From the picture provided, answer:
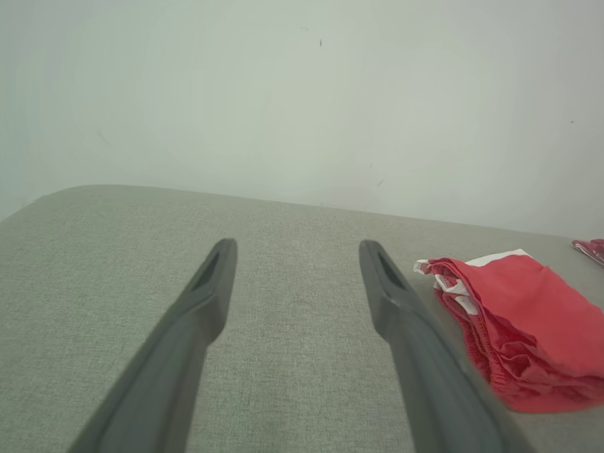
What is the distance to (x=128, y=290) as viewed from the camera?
0.882ft

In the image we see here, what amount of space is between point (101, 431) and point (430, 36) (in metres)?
0.715

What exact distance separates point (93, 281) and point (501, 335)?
0.353 meters

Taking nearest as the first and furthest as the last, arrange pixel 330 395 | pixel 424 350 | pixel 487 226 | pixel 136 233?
1. pixel 424 350
2. pixel 330 395
3. pixel 136 233
4. pixel 487 226

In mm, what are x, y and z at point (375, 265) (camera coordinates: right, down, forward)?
(23, 12, 95)

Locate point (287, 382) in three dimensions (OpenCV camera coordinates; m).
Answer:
(-0.011, 0.116, 0.220)

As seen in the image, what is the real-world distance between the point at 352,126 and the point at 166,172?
405 millimetres

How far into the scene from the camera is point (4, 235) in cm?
32.2

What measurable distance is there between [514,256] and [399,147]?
1.270 ft

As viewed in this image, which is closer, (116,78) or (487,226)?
(116,78)

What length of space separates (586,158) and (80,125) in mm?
1121

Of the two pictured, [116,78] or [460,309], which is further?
[116,78]

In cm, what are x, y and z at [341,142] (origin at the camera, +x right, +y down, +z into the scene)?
(8.3, -17.7, 65.7)

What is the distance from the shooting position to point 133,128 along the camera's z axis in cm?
60.2

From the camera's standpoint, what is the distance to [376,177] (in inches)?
27.51

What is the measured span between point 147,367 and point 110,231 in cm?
34.6

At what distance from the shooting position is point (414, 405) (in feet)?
0.218

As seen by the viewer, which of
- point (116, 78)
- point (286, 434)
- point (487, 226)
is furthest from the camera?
point (487, 226)

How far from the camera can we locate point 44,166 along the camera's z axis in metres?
0.615

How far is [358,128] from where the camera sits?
2.122ft

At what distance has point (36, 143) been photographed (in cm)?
59.3

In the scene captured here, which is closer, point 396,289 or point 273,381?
point 396,289

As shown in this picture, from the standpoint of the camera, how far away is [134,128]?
1.976 feet
